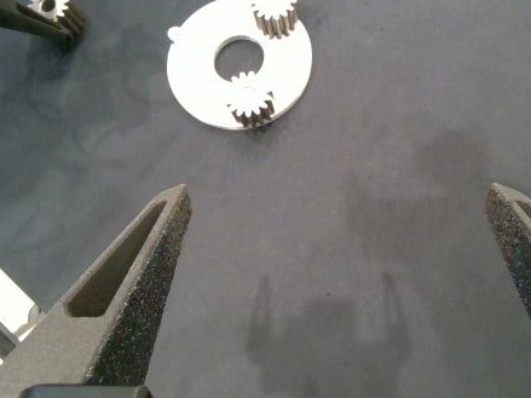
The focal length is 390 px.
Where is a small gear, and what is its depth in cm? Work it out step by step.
Location: (276, 16)
Edge pixels: (255, 17), (298, 17)
Span in the image = 298 - 255 = 43 px
Real span ≈ 3.8 cm
Depth = focal length * real span / span in the image = 390 * 3.8 / 43 = 34.5 cm
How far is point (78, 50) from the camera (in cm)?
39.4
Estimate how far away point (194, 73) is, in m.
0.365
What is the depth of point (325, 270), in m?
0.329
